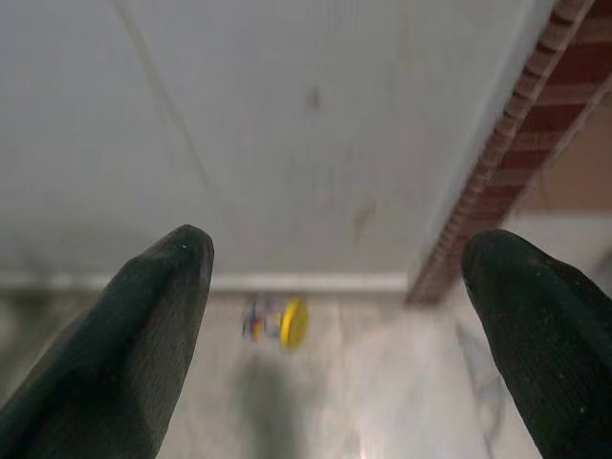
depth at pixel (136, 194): 43.0 cm
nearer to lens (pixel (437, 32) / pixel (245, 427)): Pixel (437, 32)
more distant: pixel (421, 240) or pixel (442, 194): Pixel (421, 240)
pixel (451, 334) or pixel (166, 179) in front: Pixel (166, 179)
